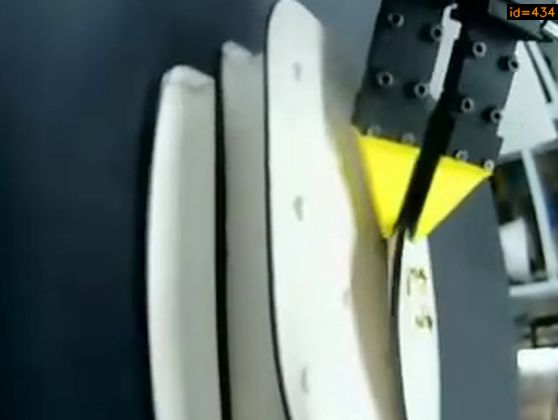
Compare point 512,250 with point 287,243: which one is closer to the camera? point 287,243
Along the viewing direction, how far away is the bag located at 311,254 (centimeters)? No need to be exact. 12
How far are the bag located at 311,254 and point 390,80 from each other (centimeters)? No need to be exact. 6
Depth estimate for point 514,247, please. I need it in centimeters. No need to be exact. 212
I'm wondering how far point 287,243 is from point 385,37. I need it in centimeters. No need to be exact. 8
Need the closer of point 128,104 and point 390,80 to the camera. point 390,80
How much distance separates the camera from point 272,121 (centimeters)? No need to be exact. 12
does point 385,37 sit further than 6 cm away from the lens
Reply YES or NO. YES
